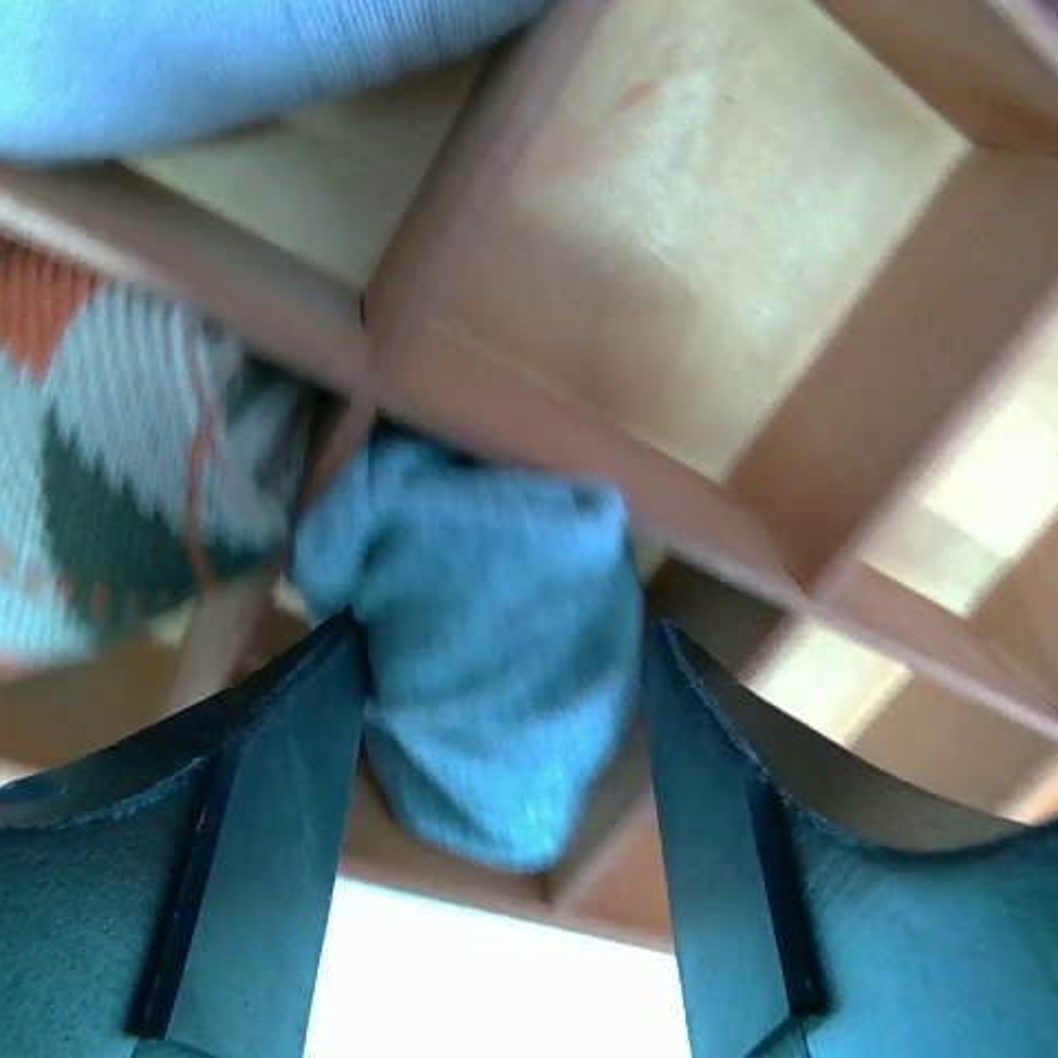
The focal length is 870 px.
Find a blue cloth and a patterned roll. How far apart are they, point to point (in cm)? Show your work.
Blue cloth: at (173, 54), depth ≈ 9.4 cm
Patterned roll: at (27, 472), depth ≈ 9.7 cm
Offset in the image plane ≈ 4.9 cm
Depth offset = 9.7 − 9.4 = 0.3 cm
Straight-line distance = √(offset in the image plane² + depth offset²) = √(4.9² + 0.3²) = 4.9 cm
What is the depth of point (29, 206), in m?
0.096
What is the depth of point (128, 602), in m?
0.106
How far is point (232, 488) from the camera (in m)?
0.106
